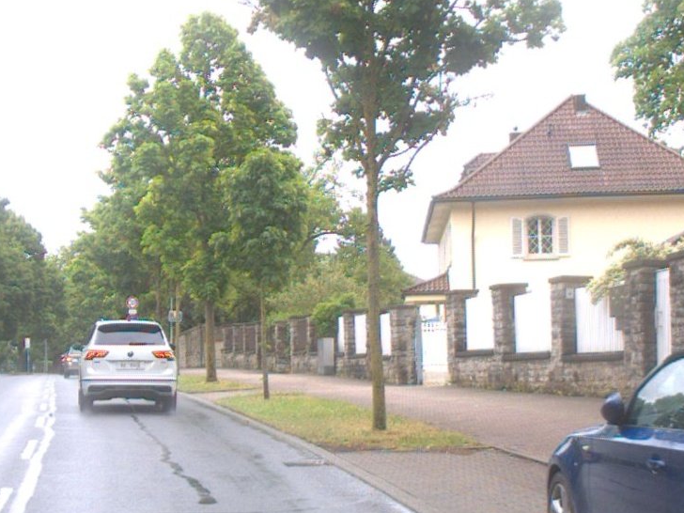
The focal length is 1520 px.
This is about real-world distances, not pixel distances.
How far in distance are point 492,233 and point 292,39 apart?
39.8m

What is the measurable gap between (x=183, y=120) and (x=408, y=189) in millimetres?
20048

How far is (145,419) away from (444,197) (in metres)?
36.0

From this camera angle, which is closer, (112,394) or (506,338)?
(112,394)

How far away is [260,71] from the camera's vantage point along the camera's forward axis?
4200cm

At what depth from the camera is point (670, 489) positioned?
23.9ft

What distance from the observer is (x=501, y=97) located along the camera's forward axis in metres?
18.8

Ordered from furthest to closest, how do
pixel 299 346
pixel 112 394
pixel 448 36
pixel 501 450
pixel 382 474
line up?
pixel 299 346 > pixel 112 394 > pixel 448 36 > pixel 501 450 > pixel 382 474

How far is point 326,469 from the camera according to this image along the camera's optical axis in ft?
52.7

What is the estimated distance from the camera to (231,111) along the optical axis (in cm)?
4038

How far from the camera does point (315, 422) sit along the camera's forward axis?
22342 mm

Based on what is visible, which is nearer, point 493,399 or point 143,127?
point 493,399

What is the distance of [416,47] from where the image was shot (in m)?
19.8

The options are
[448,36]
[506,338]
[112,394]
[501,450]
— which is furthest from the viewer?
[506,338]

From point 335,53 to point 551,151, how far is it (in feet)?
142

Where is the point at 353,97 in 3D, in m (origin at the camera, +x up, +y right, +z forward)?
(2.05, 0.15, 20.63)

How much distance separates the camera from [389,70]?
21.0 metres

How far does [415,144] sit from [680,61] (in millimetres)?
6963

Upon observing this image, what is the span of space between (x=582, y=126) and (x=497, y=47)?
43955 mm

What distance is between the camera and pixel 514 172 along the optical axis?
61.2 m

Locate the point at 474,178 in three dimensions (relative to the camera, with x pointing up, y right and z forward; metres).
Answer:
(2.97, 5.20, 60.98)

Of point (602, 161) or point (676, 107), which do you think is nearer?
point (676, 107)

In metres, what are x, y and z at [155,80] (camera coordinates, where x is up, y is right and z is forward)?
(4.44, -4.94, 40.09)
